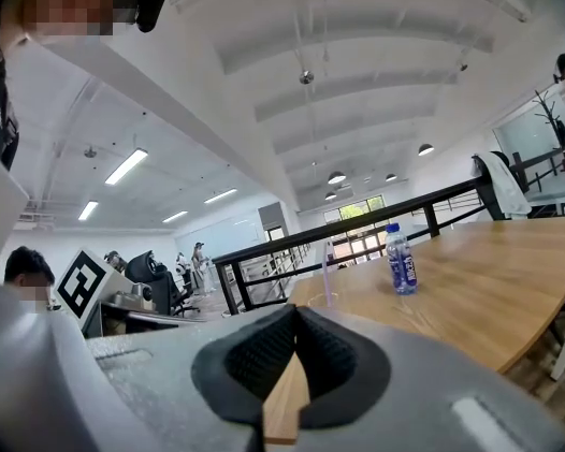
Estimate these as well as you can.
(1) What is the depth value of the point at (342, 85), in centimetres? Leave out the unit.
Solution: 273.8
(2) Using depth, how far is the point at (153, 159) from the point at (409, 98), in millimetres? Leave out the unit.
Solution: 6789
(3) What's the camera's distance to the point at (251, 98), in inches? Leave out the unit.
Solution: 107.6
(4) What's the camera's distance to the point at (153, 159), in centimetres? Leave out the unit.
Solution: 319.7
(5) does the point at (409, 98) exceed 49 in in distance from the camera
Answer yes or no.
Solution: Yes
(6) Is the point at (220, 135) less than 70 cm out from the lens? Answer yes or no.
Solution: No
